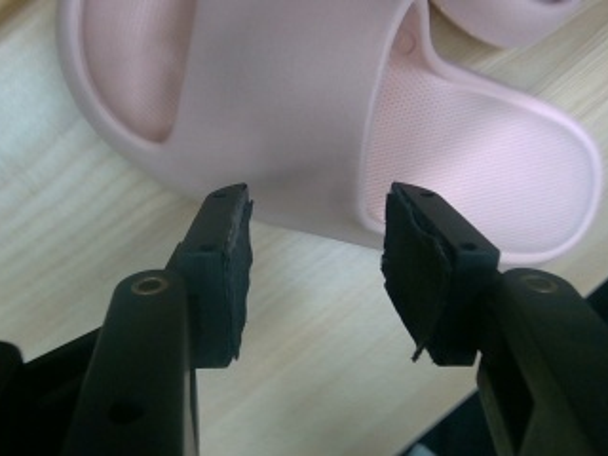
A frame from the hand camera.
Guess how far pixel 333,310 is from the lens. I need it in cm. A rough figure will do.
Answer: 22
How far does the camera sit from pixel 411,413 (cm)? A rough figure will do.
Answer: 24
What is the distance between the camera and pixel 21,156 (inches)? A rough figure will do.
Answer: 7
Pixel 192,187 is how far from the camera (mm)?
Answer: 182
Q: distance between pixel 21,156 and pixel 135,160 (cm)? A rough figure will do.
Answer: 5
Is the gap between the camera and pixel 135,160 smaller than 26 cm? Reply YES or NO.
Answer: YES
